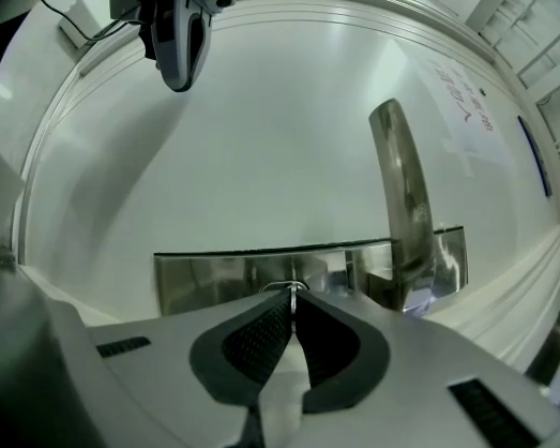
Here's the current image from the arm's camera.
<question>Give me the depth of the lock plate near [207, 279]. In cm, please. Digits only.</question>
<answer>12.9</answer>
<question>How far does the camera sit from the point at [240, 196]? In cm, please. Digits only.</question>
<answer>14.3</answer>
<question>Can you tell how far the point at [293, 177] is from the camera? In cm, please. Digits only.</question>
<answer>14.2</answer>
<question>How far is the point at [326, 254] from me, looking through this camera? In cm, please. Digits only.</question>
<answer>12.3</answer>
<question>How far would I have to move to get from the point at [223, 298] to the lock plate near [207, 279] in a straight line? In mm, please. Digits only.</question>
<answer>21</answer>
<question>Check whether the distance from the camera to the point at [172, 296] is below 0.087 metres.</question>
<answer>no</answer>
